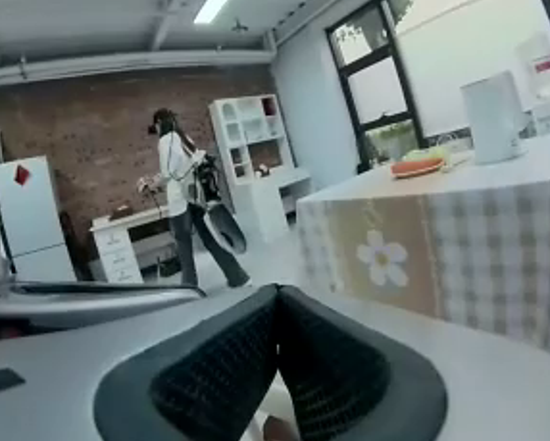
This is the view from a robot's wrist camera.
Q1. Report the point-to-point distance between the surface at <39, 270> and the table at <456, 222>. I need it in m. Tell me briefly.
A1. Looks like 2.98 metres.

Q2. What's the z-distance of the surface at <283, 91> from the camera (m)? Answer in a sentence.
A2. That's 4.11 metres.

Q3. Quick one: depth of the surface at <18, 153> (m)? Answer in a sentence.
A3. The depth is 2.50 metres.

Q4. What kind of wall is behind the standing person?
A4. A brown brick wall

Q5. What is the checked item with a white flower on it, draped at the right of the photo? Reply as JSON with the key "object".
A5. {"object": "tablecloth"}

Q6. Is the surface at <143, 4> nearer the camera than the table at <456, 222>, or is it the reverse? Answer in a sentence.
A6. The table at <456, 222> sits closer.

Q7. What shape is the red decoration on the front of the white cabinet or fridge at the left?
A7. It is diamond-shaped.

